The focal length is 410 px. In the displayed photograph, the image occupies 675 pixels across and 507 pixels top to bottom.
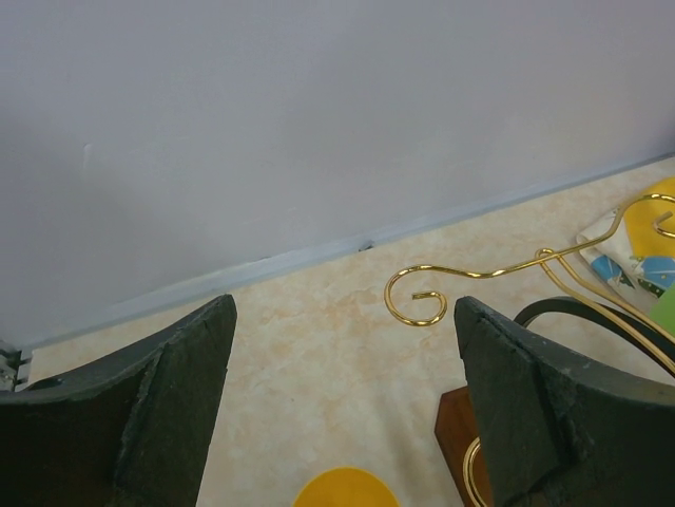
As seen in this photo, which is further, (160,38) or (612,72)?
(612,72)

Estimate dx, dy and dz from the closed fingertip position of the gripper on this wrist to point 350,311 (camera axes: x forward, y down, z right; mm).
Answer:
(422, 59, 10)

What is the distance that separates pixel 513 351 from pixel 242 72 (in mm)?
407

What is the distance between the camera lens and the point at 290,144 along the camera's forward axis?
0.500 m

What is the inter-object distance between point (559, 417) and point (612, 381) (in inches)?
0.45

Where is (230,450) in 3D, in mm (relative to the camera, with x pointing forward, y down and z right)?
(467, 223, -128)

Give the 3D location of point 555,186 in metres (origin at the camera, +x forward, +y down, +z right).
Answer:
(0.700, -0.116, 0.363)

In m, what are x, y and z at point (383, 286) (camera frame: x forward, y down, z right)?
(0.592, 0.047, 0.058)

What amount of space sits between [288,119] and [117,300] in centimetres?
36.4

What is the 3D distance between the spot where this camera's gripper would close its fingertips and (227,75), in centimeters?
35.3

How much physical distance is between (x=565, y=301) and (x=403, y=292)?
1.002 ft

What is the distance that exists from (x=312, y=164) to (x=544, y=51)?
12.71 inches

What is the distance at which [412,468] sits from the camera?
1.454 feet

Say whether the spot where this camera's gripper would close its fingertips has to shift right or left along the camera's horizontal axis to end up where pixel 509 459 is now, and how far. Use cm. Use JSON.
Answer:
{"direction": "right", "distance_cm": 4.0}

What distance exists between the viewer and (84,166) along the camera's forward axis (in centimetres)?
43.6

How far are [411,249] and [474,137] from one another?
0.604ft

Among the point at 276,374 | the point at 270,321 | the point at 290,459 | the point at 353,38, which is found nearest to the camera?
the point at 353,38

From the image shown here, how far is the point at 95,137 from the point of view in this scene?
418mm

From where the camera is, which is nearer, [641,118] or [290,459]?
[290,459]

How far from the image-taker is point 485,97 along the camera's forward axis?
53.8 centimetres

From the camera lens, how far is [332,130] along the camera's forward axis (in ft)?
1.654

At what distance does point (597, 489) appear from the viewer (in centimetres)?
6.9

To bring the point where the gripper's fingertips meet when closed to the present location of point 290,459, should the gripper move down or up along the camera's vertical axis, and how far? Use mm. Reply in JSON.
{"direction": "down", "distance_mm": 210}

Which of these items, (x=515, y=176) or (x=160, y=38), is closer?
(x=160, y=38)

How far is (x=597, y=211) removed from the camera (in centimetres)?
65.4

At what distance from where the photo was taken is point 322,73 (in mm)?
445

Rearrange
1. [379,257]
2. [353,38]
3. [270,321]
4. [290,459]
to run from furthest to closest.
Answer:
1. [379,257]
2. [270,321]
3. [290,459]
4. [353,38]
